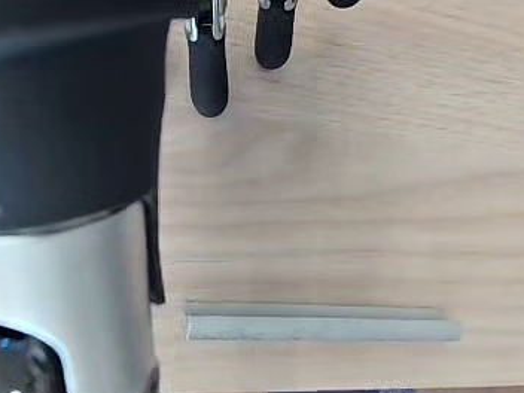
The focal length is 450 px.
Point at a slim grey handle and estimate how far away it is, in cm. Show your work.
Position in the image: (323, 326)
Opposite edges: (322, 341), (323, 306)
Apparent size = sqrt((323 - 322)**2 + (341 - 306)**2) = 35 px
True size ~ 1.5 cm
Distance from the camera = focal length * true size / apparent size = 450 * 1.5 / 35 = 19.3 cm
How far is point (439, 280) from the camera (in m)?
0.224
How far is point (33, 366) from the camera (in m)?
0.062
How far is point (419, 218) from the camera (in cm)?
21.9
